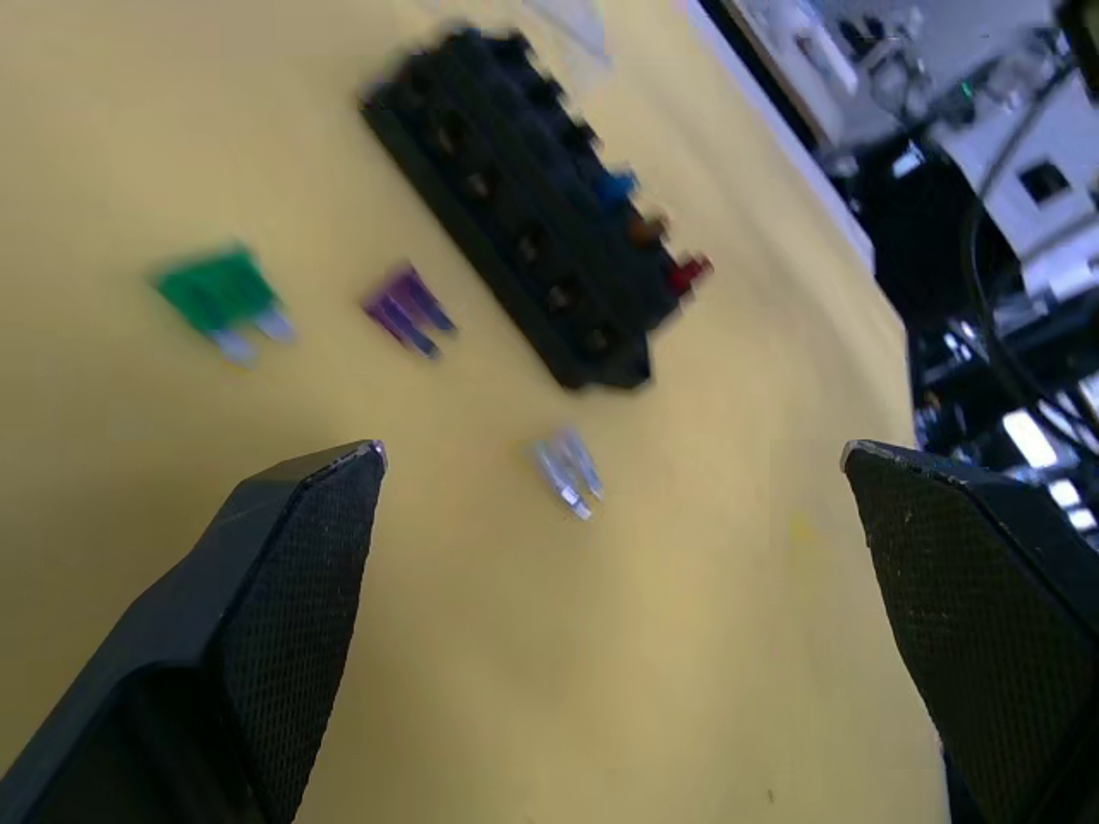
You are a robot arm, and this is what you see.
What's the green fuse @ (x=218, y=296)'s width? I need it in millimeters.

around 16 millimeters

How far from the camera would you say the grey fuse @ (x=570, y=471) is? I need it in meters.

around 0.163 meters

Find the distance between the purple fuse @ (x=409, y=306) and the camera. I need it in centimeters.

around 15.2 centimeters

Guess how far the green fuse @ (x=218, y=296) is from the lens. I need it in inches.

around 4.6 inches

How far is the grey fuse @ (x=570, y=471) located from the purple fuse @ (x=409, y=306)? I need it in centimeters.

around 5.4 centimeters

